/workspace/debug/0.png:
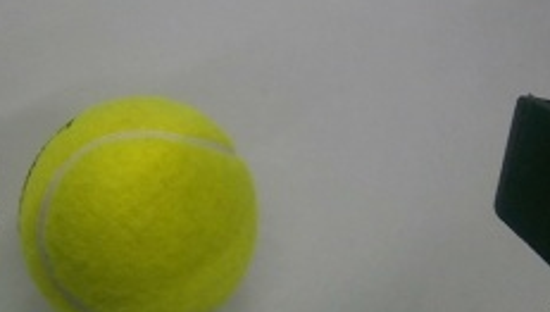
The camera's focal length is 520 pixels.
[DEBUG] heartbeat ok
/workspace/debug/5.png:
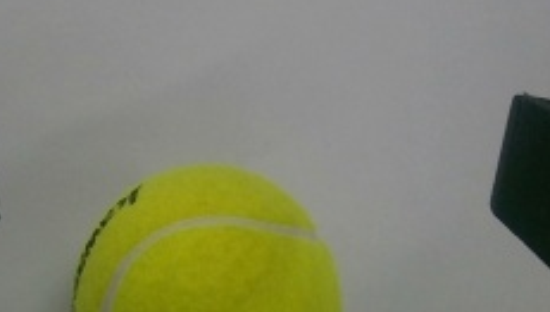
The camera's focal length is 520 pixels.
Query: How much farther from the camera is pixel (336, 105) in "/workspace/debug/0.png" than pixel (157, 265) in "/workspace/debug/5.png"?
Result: 12.1 centimeters.
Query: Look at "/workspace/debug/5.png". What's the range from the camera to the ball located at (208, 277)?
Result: Roughly 10.7 centimeters.
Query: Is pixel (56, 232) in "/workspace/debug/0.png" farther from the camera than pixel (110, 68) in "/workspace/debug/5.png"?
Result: No.
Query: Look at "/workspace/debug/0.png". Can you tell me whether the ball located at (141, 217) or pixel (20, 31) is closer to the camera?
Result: The ball located at (141, 217).
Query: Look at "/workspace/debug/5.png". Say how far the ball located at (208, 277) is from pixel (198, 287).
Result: Roughly 0.3 centimeters.
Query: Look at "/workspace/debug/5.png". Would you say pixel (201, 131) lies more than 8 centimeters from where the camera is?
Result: Yes.
